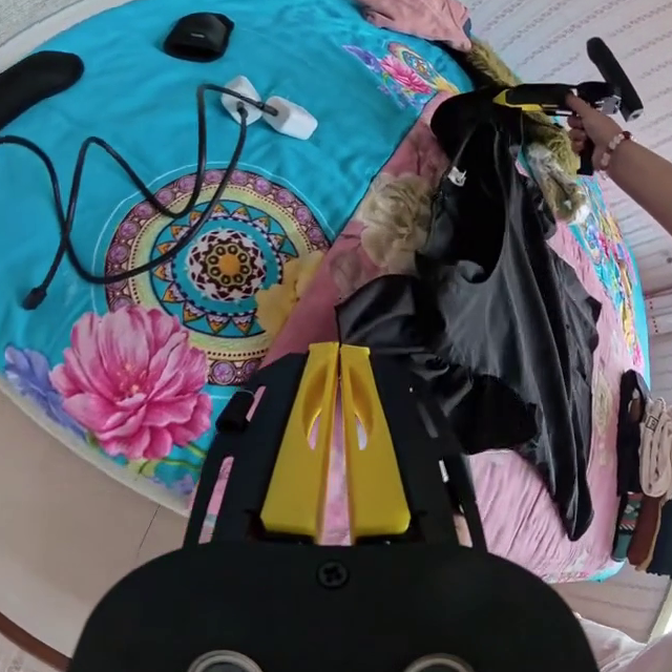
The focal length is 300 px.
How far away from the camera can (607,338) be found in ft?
1.98

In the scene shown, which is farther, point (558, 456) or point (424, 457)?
point (558, 456)

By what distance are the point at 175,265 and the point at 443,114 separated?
389 millimetres

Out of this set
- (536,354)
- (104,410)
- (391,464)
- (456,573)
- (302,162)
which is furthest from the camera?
(536,354)

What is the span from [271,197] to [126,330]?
0.16m

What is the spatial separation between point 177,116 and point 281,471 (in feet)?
1.00

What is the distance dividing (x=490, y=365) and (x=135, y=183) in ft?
1.18

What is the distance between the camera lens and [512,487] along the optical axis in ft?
1.02

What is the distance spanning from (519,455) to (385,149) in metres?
0.43

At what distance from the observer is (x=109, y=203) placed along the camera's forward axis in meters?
0.17

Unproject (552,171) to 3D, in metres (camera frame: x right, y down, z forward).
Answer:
(0.512, -0.396, 0.525)

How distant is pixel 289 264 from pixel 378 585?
22.1cm

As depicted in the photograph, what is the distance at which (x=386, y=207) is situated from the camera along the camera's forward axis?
29.2cm

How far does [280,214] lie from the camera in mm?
235

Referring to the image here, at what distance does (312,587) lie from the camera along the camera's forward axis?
1.67 inches

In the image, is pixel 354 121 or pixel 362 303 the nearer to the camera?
pixel 362 303

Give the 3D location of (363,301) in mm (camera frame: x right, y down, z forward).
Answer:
(20, -25, 213)

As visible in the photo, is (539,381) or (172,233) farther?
(539,381)

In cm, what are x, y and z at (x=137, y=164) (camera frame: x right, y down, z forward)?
(-16.4, -14.1, 18.7)

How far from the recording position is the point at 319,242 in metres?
0.25

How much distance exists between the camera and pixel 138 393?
16.9cm

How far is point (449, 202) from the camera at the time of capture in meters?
0.31

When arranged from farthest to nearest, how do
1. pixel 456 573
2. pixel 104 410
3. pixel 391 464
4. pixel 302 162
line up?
pixel 302 162, pixel 104 410, pixel 391 464, pixel 456 573
